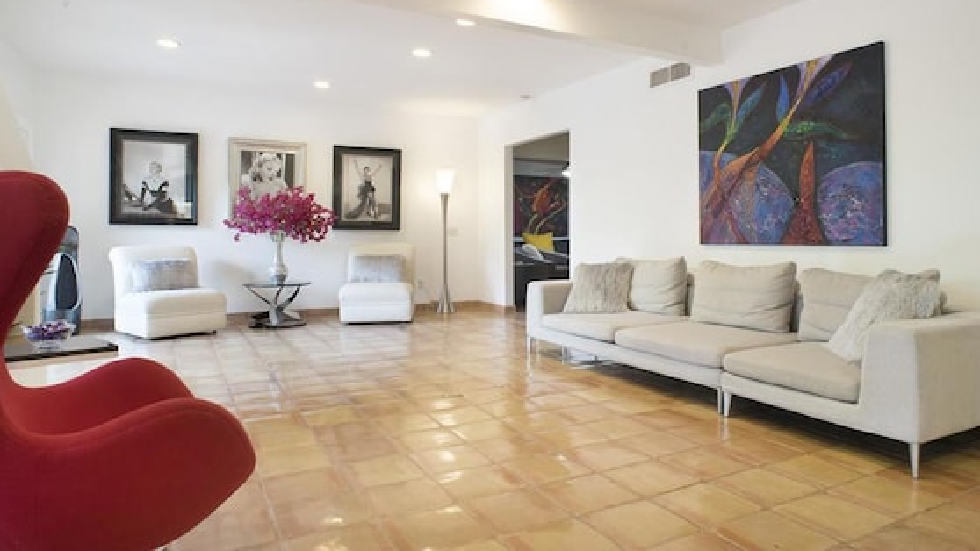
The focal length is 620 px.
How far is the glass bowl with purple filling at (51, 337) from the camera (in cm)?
270.3
